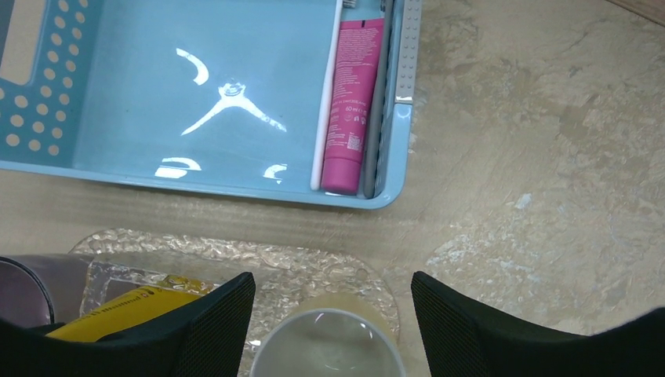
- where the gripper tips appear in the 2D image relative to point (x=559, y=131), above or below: Below
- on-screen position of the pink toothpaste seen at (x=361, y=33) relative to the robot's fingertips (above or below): Above
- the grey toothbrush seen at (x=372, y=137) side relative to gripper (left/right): Right
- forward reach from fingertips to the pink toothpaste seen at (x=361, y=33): 21.6 cm
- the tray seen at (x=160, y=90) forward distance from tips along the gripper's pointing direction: 20.4 cm
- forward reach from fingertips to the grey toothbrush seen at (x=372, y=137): 13.9 cm
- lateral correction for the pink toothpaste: Right
